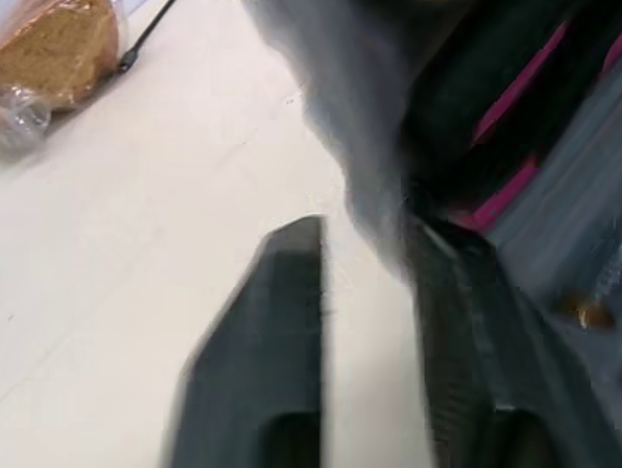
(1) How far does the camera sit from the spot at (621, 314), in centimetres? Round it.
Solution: 13 cm
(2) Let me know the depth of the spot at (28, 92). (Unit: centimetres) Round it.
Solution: 47 cm
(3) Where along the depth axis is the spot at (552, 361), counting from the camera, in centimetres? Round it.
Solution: 6 cm
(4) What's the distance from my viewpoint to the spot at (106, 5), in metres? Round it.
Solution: 0.47 m
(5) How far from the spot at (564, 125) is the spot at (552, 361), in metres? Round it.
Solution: 0.06 m
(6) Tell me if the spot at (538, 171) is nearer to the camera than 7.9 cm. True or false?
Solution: False
